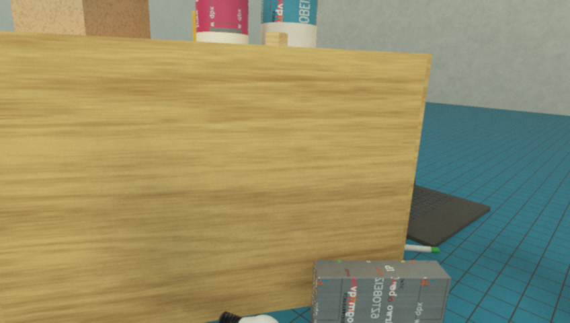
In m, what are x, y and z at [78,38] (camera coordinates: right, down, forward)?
(-0.196, -0.117, 0.328)

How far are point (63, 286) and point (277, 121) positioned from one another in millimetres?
305

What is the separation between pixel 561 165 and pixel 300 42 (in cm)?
132.0

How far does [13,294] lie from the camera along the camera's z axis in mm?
374

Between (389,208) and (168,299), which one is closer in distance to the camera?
(168,299)

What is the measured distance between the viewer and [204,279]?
43.1 cm

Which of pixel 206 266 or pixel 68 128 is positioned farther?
pixel 206 266

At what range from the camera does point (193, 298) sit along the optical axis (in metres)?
0.434

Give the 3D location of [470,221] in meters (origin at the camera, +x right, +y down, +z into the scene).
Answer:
(0.411, 0.133, 0.761)

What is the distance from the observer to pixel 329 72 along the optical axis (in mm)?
403

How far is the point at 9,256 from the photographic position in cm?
36.2

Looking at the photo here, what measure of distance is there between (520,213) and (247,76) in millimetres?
798

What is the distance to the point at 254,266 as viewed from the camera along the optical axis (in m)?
0.445

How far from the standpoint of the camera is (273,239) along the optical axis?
0.442 meters

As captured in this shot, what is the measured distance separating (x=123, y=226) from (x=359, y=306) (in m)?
0.294

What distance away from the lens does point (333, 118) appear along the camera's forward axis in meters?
0.420

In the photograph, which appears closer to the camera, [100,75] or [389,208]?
[100,75]
